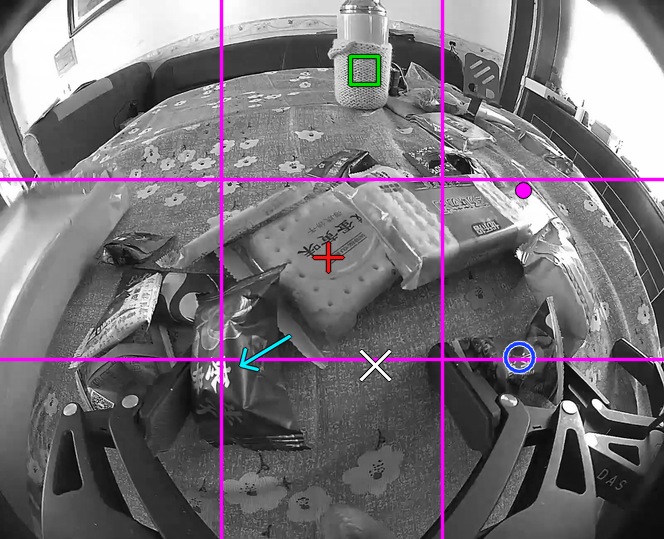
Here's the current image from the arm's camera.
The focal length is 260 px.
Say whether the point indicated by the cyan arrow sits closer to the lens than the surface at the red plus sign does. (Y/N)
Y.
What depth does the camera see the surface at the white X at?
10.9 cm.
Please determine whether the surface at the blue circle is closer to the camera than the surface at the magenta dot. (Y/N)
Y.
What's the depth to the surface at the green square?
24.9 cm.
